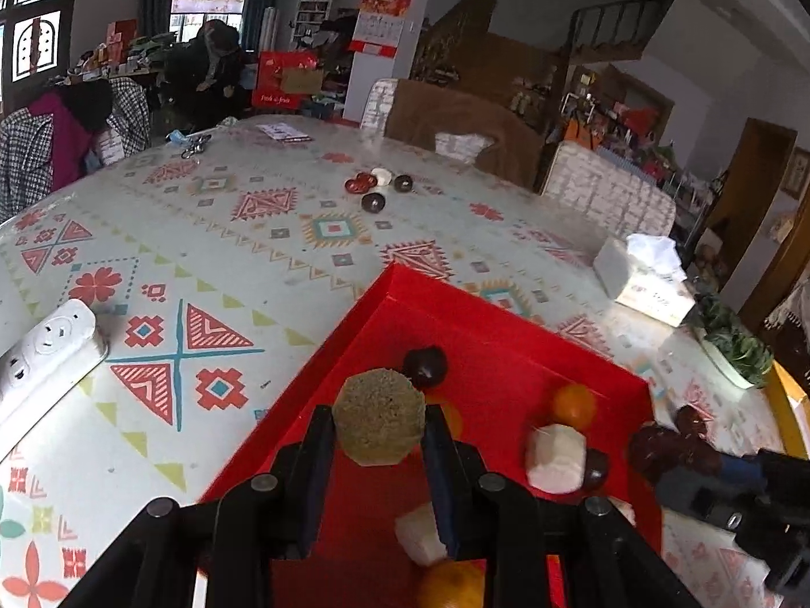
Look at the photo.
is a 2 centimetres opening between the fingers too small for the round green-brown fruit @ (379,417)? (Y/N) Y
In the camera's frame, what displacement brings the round green-brown fruit @ (379,417) to where the red tray @ (494,317) is? Give left/right, up/down and forward/back. I need it in centimetres. right 8.6 centimetres, up 3.4 centimetres, forward 14.2 centimetres
